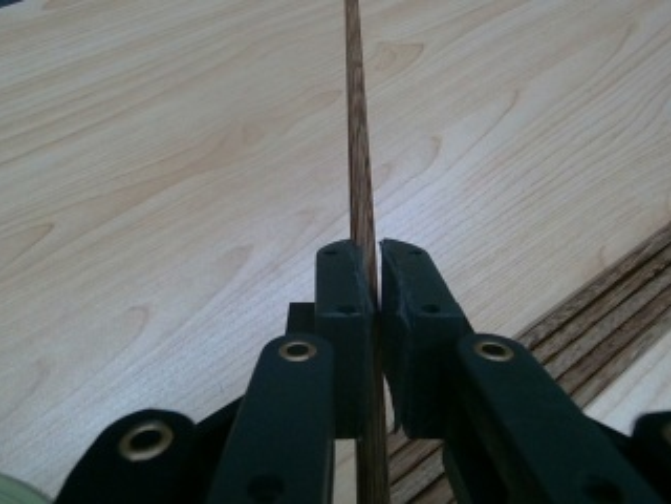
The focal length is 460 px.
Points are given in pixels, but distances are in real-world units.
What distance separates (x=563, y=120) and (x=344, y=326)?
0.765ft

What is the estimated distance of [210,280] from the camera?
0.642 feet

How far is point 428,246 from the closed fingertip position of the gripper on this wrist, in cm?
10.3

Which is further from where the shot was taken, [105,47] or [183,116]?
[105,47]

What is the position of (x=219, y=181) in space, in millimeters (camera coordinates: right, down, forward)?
(-57, -34, 222)

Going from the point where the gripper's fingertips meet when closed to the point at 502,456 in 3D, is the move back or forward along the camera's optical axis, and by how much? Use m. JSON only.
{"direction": "back", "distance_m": 0.056}

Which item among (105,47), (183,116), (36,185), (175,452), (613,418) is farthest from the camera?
(105,47)

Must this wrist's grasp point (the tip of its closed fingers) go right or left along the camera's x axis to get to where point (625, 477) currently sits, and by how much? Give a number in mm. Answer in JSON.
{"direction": "right", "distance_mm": 25}

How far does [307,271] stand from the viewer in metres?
0.200

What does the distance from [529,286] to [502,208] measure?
0.042 m

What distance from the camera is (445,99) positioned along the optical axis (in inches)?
10.17

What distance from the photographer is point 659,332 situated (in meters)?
0.192

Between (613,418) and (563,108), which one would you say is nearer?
(613,418)

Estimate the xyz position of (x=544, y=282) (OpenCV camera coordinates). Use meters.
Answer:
(0.093, 0.014, 0.204)

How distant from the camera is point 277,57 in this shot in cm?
26.9

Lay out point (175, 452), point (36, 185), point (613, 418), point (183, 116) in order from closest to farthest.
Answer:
point (175, 452)
point (613, 418)
point (36, 185)
point (183, 116)

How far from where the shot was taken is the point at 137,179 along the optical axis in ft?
0.720

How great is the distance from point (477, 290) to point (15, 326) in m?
0.194

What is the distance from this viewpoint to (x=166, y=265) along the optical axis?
198 mm

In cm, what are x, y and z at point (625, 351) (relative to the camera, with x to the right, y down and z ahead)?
(11.7, 4.0, 18.6)

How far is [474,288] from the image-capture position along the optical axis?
201 millimetres

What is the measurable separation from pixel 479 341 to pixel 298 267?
0.133 metres

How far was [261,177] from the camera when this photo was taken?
0.224 m

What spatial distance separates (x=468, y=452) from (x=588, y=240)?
0.179 m

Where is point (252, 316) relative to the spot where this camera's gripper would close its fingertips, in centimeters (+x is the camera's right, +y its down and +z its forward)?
(-4.1, 1.9, 7.5)

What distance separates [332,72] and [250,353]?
0.171 meters

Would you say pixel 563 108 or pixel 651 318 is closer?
pixel 651 318
